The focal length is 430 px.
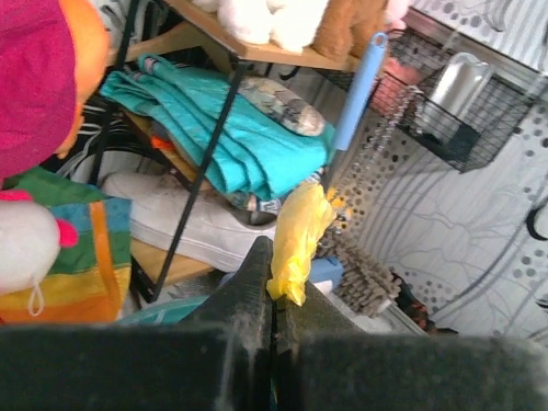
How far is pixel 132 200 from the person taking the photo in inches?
24.70

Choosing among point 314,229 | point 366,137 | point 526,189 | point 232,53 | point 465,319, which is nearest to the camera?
point 314,229

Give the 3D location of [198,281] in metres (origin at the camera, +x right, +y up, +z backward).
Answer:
(-0.116, -0.117, -0.660)

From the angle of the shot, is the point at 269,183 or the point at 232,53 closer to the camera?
the point at 232,53

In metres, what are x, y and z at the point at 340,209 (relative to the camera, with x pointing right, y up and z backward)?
(0.150, -0.010, -0.964)

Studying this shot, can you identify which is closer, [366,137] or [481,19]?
[481,19]

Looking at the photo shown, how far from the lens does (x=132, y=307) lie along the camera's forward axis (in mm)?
573

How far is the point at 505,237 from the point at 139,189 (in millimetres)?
615

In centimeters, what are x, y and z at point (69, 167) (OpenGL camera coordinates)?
(-31.5, 5.9, -65.6)

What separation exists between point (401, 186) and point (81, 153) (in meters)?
0.59

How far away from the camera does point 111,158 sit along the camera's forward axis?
68.9 centimetres

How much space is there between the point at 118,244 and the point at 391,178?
1.785 feet

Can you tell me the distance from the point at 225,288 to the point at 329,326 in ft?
0.10

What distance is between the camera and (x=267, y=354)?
0.08m

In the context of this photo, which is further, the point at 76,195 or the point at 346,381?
the point at 76,195

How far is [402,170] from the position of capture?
845 mm

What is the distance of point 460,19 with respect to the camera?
722 millimetres

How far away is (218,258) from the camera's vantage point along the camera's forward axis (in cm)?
63.8

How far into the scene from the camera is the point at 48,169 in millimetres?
624

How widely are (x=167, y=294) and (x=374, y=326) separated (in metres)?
0.36

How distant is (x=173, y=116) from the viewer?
1.650 feet

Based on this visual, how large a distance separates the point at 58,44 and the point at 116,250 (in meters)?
0.28

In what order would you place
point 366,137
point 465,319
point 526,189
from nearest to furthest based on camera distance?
1. point 526,189
2. point 465,319
3. point 366,137
